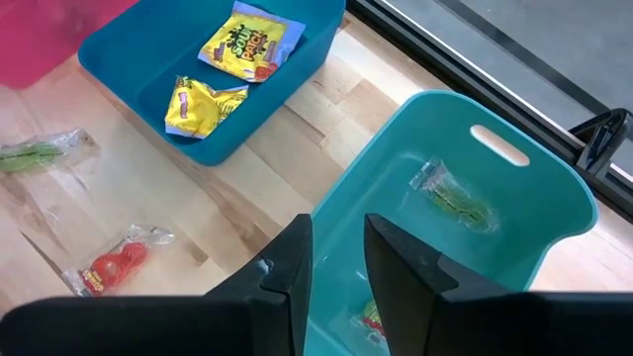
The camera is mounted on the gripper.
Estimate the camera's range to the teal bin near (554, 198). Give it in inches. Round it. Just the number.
9
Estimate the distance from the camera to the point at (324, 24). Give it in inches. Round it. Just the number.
12
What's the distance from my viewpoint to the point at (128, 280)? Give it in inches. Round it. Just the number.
10
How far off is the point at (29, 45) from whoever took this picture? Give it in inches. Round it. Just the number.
11
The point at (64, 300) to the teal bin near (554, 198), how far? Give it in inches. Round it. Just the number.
11
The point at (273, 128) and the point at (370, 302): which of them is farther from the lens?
point at (273, 128)
